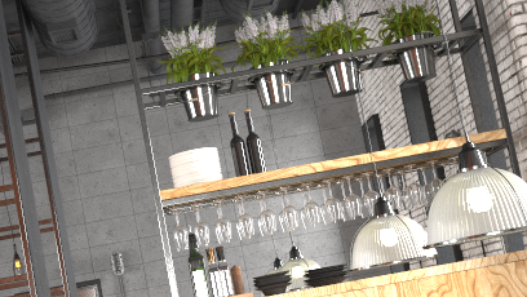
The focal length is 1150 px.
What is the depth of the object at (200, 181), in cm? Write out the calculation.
Opposite edges: (173, 183), (222, 178)
Real size ≈ 33.1 cm
Apparent size = sqrt((222 - 173)^2 + (183 - 178)^2) = 49 px
Depth = focal length * real size / apparent size = 1150 * 33.1 / 49 = 776.8 cm
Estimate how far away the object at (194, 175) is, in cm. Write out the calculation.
Opposite edges: (172, 176), (222, 176)
Real size ≈ 33.1 cm
Apparent size = 222 - 172 = 50 px
Depth = focal length * real size / apparent size = 1150 * 33.1 / 50 = 761.3 cm
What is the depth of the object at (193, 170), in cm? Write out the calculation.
Opposite edges: (171, 167), (221, 171)
Real size ≈ 33.9 cm
Apparent size = sqrt((221 - 171)^2 + (171 - 167)^2) = 50 px
Depth = focal length * real size / apparent size = 1150 * 33.9 / 50 = 779.7 cm
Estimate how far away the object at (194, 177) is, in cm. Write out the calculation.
Opposite edges: (172, 178), (221, 173)
Real size ≈ 33.1 cm
Apparent size = sqrt((221 - 172)^2 + (178 - 173)^2) = 49 px
Depth = focal length * real size / apparent size = 1150 * 33.1 / 49 = 776.8 cm
